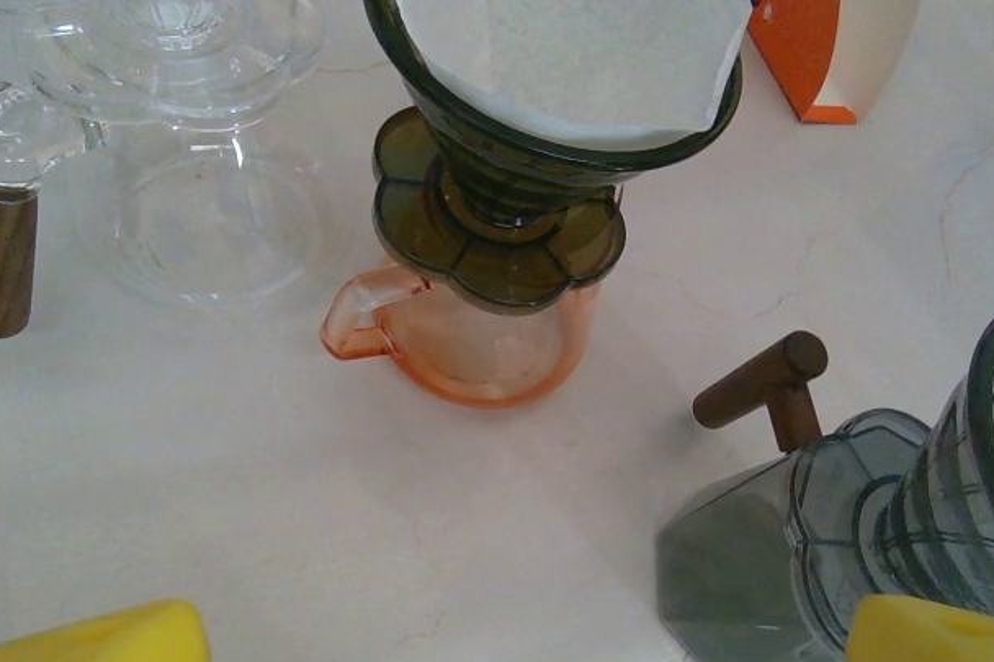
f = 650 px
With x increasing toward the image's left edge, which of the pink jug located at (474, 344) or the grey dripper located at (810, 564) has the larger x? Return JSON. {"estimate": "the pink jug"}
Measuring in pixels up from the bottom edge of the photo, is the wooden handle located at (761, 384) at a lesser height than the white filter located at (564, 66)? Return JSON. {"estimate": "yes"}
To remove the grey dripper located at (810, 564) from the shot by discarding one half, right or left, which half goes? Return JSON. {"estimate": "right"}
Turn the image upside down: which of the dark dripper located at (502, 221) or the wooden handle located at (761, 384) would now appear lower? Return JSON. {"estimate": "the dark dripper"}
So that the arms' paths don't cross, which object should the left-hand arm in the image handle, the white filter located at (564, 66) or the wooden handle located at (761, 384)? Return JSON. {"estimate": "the white filter"}
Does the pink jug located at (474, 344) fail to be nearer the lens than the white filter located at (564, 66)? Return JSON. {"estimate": "yes"}
